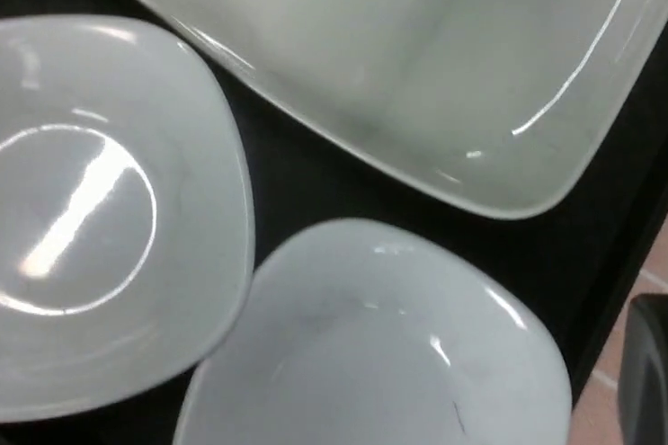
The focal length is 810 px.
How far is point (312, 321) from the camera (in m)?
0.296
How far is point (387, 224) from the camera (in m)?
0.319
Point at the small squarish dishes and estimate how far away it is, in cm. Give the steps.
Pixel: (37, 218)
Edges: (13, 19), (57, 416)
Apparent size = sqrt((57 - 13)^2 + (416 - 19)^2) = 399 px
True size ≈ 13.0 cm
Distance = focal length * true size / apparent size = 810 * 13.0 / 399 = 26.4 cm
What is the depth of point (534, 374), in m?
0.305
